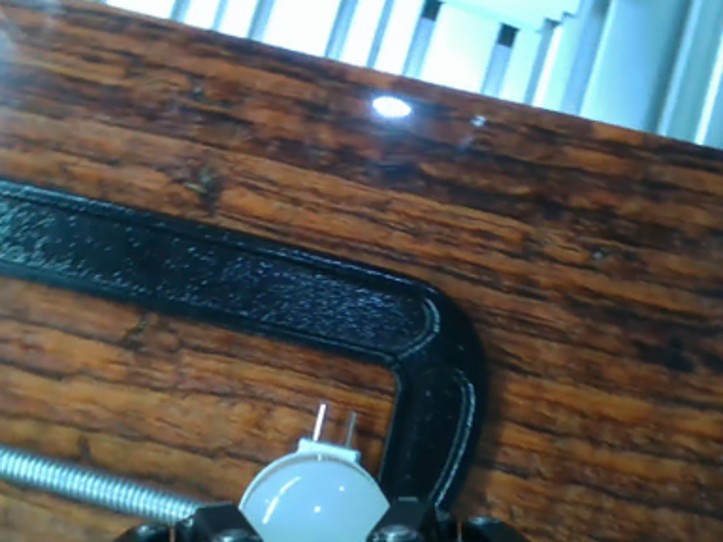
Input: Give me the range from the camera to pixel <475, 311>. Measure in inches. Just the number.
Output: 15.9
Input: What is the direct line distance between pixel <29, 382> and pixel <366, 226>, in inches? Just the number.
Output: 6.9
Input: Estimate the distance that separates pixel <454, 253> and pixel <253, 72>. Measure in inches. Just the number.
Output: 5.2
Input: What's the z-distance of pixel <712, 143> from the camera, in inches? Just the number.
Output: 16.5
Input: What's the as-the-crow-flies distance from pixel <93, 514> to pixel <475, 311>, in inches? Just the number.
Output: 7.9
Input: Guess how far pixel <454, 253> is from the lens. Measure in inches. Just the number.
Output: 16.0
